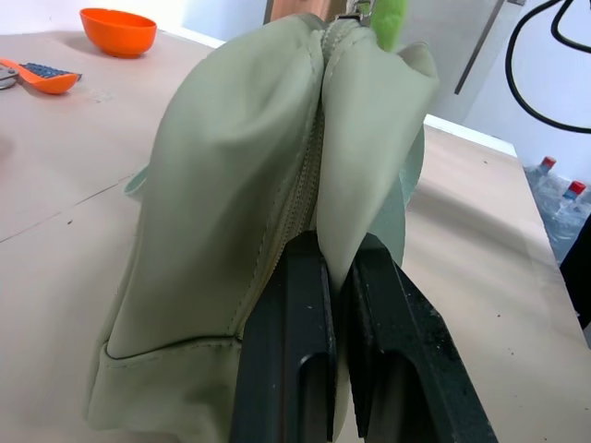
How far does the orange spoon seen at (36, 77) lie from the point of view of this shot?
It's 388 millimeters away.
Which is further into the scene, the spot at (76, 236) or the spot at (492, 318)?
The spot at (492, 318) is further away.
Tell me how far into the scene the spot at (373, 124) sits, measured from the camera.
Somewhere near 81 millimeters.
What's the distance to the spot at (81, 252) from the camera position?
224 millimeters from the camera.
